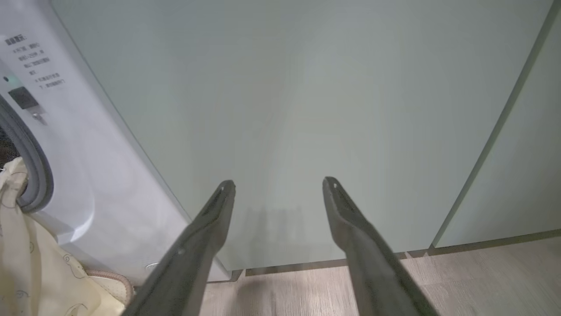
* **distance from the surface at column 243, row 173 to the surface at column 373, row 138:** 15.9 centimeters.
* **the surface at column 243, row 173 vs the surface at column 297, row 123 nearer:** The surface at column 297, row 123.
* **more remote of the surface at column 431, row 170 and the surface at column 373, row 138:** The surface at column 431, row 170.
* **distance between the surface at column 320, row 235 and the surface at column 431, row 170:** 19.6 centimeters.
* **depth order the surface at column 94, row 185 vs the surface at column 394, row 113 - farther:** The surface at column 94, row 185.
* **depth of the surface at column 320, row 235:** 36.5 centimeters.
